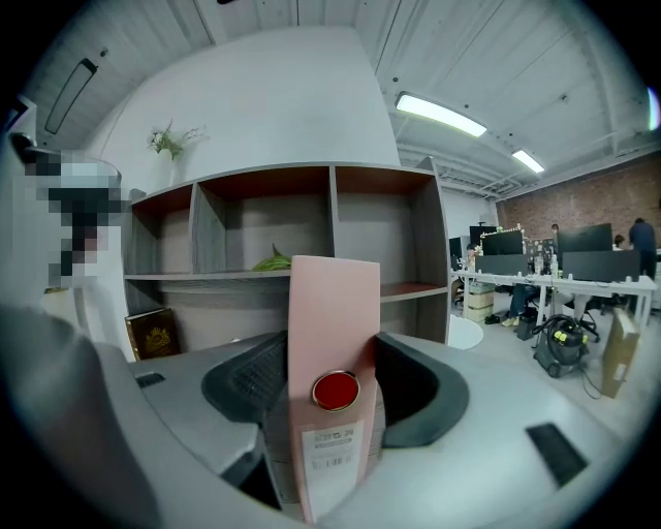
how far is it the surface at x=196, y=335 to the surface at x=215, y=146
I need it in cm. Digits only. Answer: 65.3
How far is the surface at x=449, y=220 to the surface at x=297, y=356 in cm? Digits only. Answer: 448.9
I want to know how far the surface at x=449, y=220 is from the camera. I need it in cm. Digits only. Answer: 332.8
I'd like the distance from the camera to the surface at x=196, y=335. I need it in cm. Digits only. Answer: 38.3
Farther one, the surface at x=274, y=284 or the surface at x=297, y=356? Answer: surface at x=274, y=284
